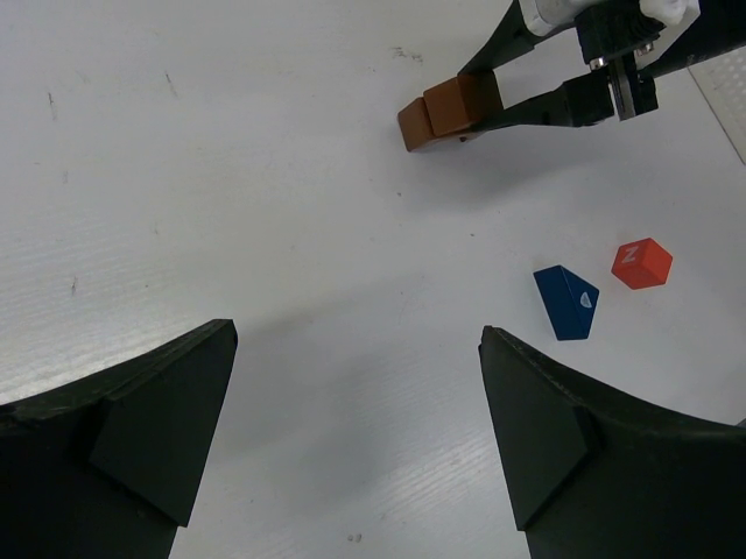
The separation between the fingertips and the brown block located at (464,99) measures 202 mm.
